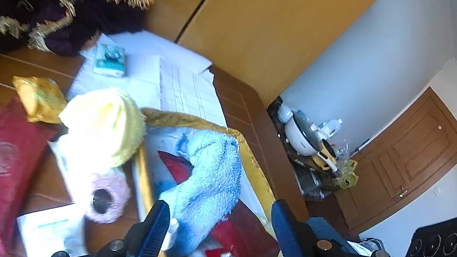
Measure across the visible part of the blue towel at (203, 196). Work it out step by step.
Actual span ≈ 5.8 cm
Edges: (174, 187), (233, 206)
Span in pixels = √((233 − 174)² + (206 − 187)²) = 62 px
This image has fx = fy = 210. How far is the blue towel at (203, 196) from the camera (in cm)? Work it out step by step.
Distance from the camera = focal length × actual span ÷ span in pixels = 210 × 5.8 ÷ 62 = 19.6 cm
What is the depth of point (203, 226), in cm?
18.0
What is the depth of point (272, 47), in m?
0.590
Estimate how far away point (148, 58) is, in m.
0.395
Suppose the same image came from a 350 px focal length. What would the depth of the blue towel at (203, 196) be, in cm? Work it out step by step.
Distance from the camera = focal length × actual span ÷ span in pixels = 350 × 5.8 ÷ 62 = 32.7 cm
